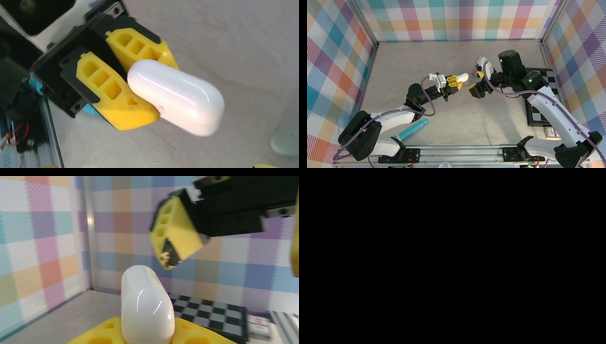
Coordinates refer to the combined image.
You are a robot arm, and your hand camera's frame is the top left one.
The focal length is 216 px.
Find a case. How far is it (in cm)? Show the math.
Pixel: (176, 97)
Endpoints: (127, 76), (222, 118)
Size in the image = sqrt((222 - 127)**2 + (118 - 76)**2) = 104 px
Physical size ~ 5.6 cm
Depth = focal length * physical size / size in the image = 216 * 5.6 / 104 = 11.6 cm
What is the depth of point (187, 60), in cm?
49.8
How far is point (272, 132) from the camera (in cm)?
38.1
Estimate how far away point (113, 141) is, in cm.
43.4
